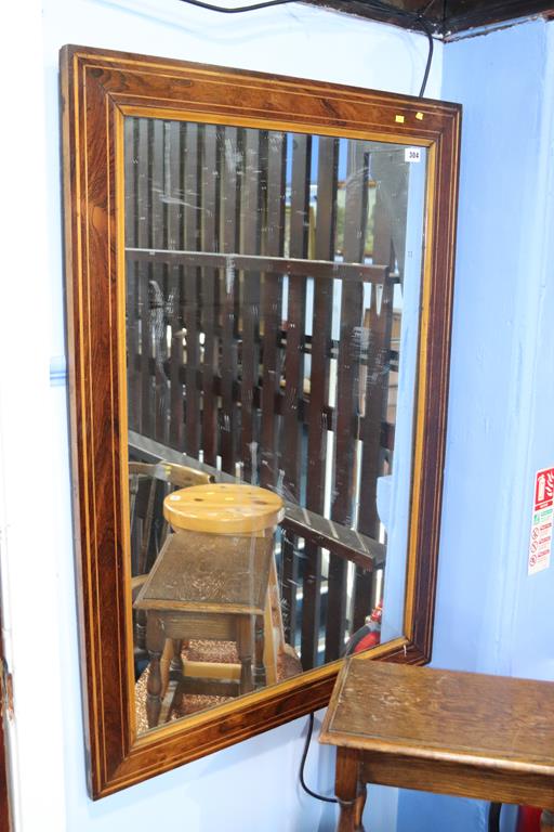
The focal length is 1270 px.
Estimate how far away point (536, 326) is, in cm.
204.5
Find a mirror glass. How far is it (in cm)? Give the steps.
Position in the image: (267, 403)
Edge pixels: (246, 693), (280, 134)
Span in pixels = sqrt((280 - 246)**2 + (693 - 134)**2) = 560 px
Physical span ~ 84.6 cm
Depth = focal length * physical span / span in pixels = 1270 * 84.6 / 560 = 191.9 cm
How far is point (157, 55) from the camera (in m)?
1.749
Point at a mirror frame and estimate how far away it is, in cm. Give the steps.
Position in the image: (104, 377)
Edge pixels: (185, 762), (239, 74)
Span in pixels = sqrt((239 - 185)**2 + (762 - 74)**2) = 690 px
Physical span ~ 97.9 cm
Depth = focal length * physical span / span in pixels = 1270 * 97.9 / 690 = 180.2 cm
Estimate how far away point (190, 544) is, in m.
1.876
